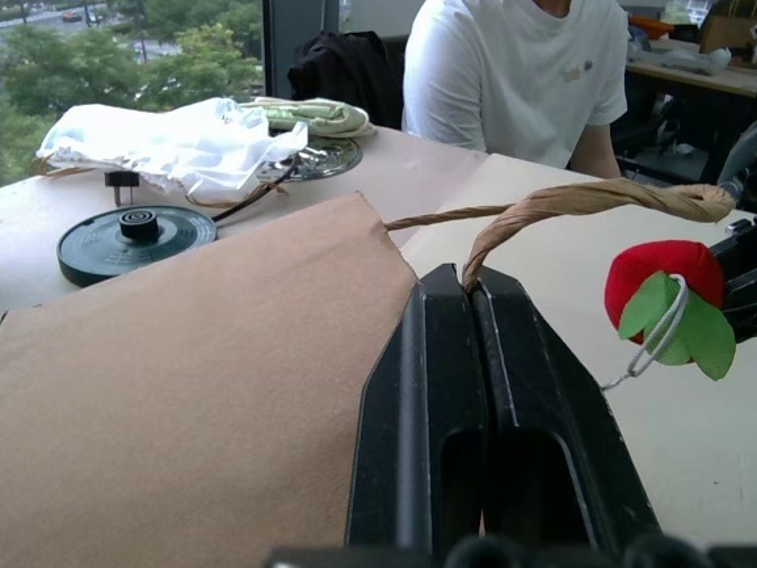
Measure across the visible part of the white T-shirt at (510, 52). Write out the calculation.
Real span ≈ 39.8 cm
Opposite edges: (411, 31), (623, 76)
Apparent span = √((623 − 411)² + (76 − 31)²) = 217 px
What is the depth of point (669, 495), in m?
0.27
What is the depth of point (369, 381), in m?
0.07
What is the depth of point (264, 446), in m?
0.10
